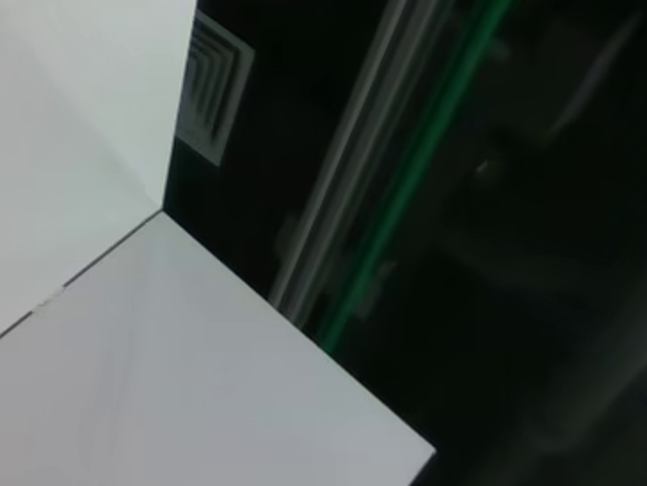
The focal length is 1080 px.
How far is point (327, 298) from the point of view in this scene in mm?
3167

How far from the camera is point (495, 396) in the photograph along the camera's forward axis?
10.758 feet

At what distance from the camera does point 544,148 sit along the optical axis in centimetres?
264.1

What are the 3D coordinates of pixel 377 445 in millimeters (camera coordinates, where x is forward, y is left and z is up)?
(1099, -54, -203)

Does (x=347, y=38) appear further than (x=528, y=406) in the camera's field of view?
No

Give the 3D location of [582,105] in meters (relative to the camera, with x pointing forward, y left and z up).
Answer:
(2.514, -0.586, 0.313)

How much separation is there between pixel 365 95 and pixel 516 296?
0.78 meters

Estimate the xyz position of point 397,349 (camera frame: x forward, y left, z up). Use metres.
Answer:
(3.387, -0.227, -0.331)

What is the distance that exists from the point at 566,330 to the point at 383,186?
637 millimetres

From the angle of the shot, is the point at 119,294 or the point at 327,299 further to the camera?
the point at 327,299

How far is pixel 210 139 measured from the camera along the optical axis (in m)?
3.17

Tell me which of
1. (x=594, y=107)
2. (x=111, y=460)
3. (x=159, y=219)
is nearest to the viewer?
(x=111, y=460)

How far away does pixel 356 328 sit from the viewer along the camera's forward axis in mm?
3394

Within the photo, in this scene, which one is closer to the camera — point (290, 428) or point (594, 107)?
point (290, 428)

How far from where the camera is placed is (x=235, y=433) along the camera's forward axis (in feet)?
3.43

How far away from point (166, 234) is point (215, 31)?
1870mm

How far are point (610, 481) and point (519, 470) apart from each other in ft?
1.00

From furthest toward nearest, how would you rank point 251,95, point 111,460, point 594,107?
point 251,95 > point 594,107 > point 111,460

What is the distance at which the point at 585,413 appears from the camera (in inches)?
121.39

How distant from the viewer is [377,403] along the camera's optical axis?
3.687 ft

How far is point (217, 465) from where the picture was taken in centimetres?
102.0

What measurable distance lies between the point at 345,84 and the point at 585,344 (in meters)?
0.94

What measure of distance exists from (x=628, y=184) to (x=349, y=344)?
3.843ft
